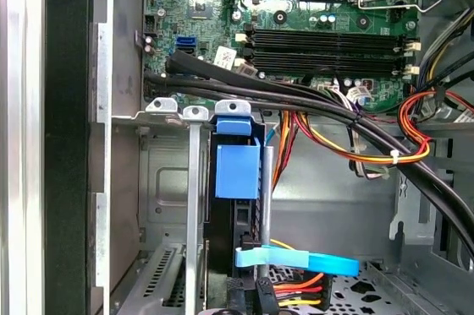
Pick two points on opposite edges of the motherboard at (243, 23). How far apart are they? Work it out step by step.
Physical size ≈ 24.3 cm
Opposite edges: (145, 17), (416, 35)
Size in the image = √((416 - 145)² + (35 - 17)²) = 272 px
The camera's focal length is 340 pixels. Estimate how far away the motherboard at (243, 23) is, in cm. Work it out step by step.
Depth = focal length · physical size / size in the image = 340 · 24.3 / 272 = 30.4 cm
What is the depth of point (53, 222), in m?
0.15
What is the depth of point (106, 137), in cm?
15.2
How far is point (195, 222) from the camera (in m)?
0.17
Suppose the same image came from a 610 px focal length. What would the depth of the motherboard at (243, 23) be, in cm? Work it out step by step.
Depth = focal length · physical size / size in the image = 610 · 24.3 / 272 = 54.5 cm
